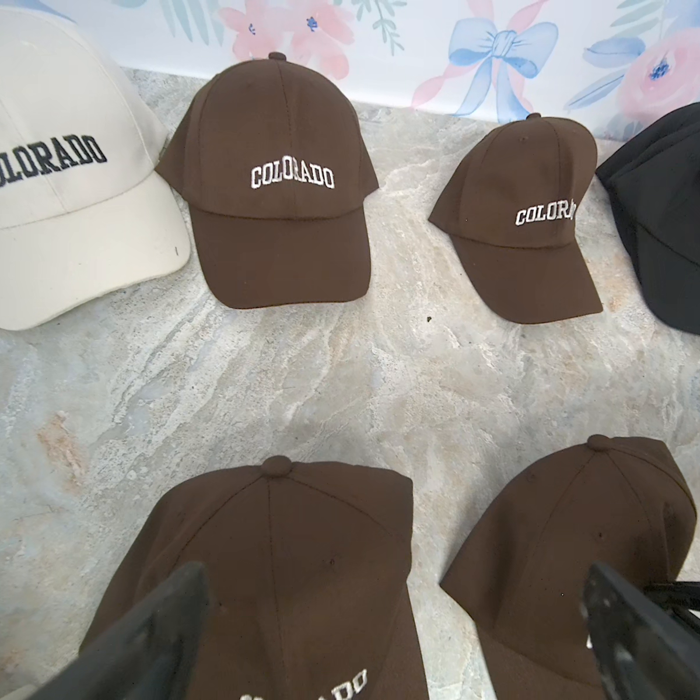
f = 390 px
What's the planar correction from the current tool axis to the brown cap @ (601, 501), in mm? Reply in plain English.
Move the gripper 133 millimeters to the right and 107 millimeters down.

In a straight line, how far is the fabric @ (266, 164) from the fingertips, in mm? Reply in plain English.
Looks like 331 millimeters.

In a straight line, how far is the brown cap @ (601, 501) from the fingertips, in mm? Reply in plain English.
Looks like 212 millimeters.

